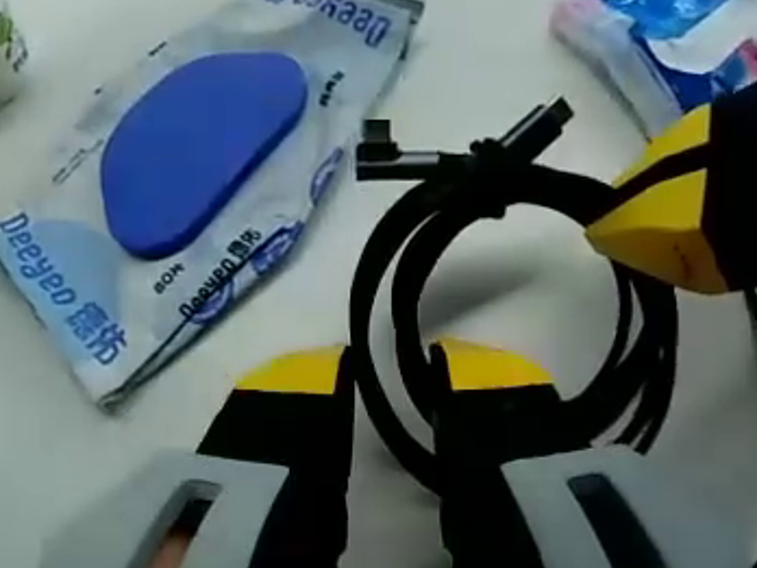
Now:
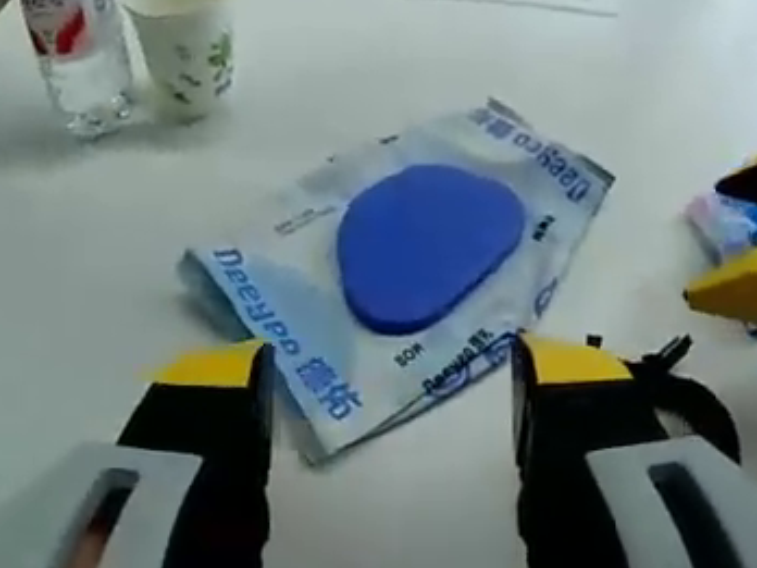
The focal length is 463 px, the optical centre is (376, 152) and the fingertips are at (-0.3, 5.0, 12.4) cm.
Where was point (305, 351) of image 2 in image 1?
[80, 298]
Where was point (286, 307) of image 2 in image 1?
[63, 258]
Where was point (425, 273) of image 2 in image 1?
[187, 180]
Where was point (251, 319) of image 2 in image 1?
[24, 277]
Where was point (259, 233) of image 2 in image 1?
[41, 190]
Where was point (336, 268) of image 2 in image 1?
[101, 203]
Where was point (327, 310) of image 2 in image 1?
[100, 249]
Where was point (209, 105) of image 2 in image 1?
[13, 82]
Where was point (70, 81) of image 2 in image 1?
out of view
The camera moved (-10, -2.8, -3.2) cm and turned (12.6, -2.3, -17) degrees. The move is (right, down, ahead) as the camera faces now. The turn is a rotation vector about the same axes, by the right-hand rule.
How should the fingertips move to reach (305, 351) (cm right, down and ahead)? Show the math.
Same point in image 1: (80, 298)
Lens distortion: too large to triangulate
Depth ≈ 17.6 cm
Right of the camera ≈ -2.9 cm
Down from the camera ≈ 8.1 cm
Offset = (right, down, depth) − fingertips = (-2.9, 8.1, 17.6) − (-0.3, 5.0, 12.4) = (-2.6, 3.1, 5.2) cm
Is that point where the fingertips would close? no
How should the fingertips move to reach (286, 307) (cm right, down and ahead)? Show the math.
Same point in image 1: (63, 258)
Lens distortion: too large to triangulate
Depth ≈ 18.9 cm
Right of the camera ≈ -3.9 cm
Down from the camera ≈ 6.7 cm
Offset = (right, down, depth) − fingertips = (-3.9, 6.7, 18.9) − (-0.3, 5.0, 12.4) = (-3.6, 1.7, 6.5) cm
Is that point where the fingertips would close? no
